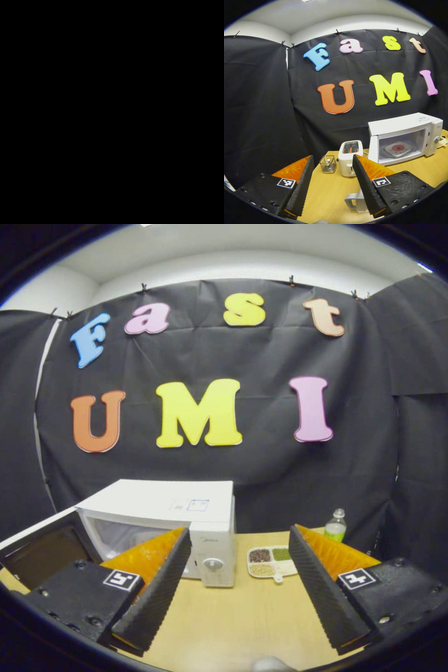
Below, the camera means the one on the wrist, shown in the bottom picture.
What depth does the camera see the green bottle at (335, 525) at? 44.3cm.
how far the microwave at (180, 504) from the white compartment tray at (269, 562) 34.0cm.
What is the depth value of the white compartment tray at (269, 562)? 49.9cm.
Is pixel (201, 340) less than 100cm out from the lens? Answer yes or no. Yes.
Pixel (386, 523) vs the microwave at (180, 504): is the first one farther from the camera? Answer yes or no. Yes.
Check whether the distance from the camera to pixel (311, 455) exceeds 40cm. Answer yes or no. Yes.
